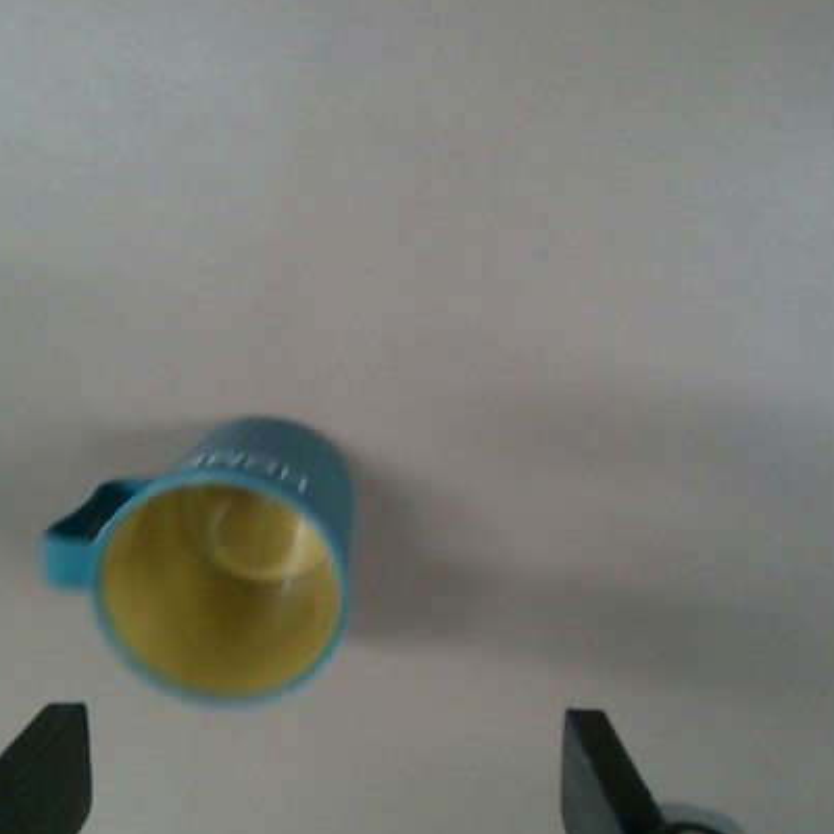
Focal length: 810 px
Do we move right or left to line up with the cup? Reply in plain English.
Looks like left.

